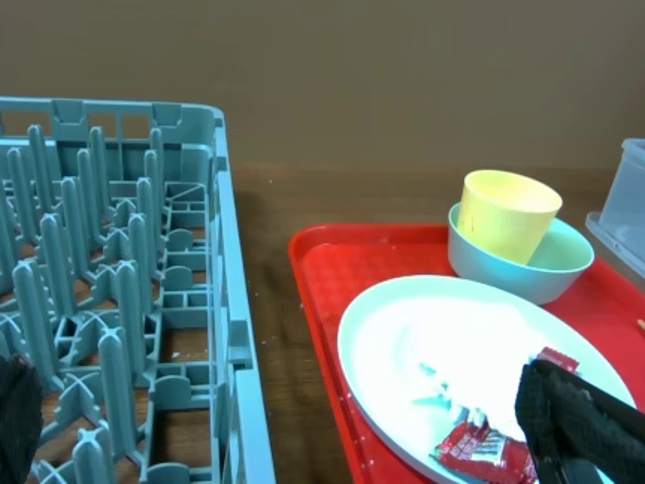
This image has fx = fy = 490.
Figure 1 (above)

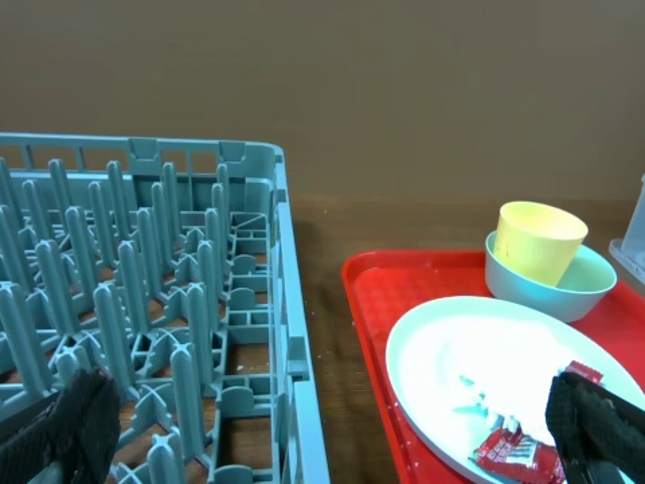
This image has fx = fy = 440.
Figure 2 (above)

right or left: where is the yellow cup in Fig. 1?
Right
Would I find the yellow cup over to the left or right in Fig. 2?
Right
